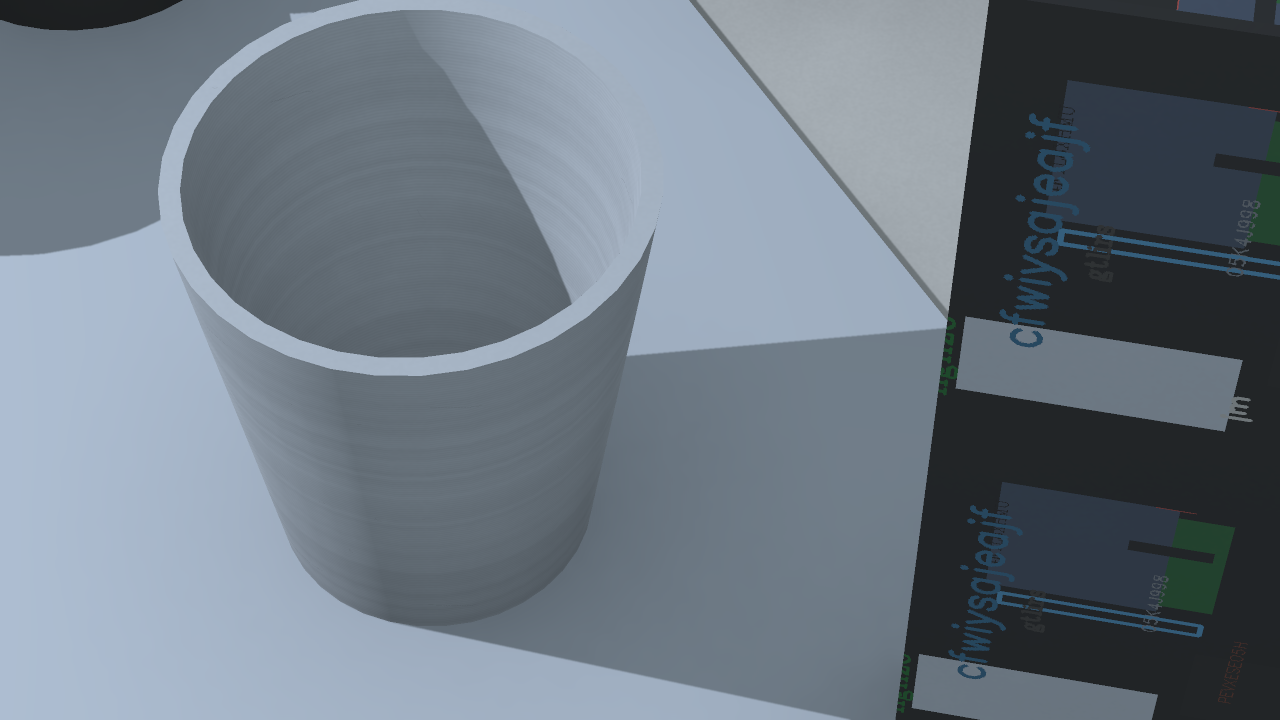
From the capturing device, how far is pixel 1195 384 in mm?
355

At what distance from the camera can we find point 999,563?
389 mm

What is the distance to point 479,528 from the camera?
0.45 metres

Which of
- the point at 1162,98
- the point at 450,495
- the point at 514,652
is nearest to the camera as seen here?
the point at 1162,98

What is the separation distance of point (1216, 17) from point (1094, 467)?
2.98 inches

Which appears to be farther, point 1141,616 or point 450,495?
point 450,495

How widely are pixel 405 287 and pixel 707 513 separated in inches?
2.30

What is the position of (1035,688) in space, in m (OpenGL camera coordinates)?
(0.051, -0.043, -0.410)

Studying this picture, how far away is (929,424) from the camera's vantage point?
1.642 feet

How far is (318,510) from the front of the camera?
45.3 centimetres

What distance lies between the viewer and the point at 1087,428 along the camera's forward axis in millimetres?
365

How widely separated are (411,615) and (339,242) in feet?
0.19

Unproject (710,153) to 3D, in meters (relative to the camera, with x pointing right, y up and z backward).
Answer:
(0.012, 0.035, -0.535)

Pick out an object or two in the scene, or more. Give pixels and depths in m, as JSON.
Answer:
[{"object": "cup", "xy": [419, 249], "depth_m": 0.483}]

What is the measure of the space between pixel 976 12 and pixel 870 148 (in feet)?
0.12

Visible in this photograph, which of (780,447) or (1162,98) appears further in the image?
(780,447)

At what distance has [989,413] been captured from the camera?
0.37 meters

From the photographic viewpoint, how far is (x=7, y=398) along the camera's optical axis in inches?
19.80
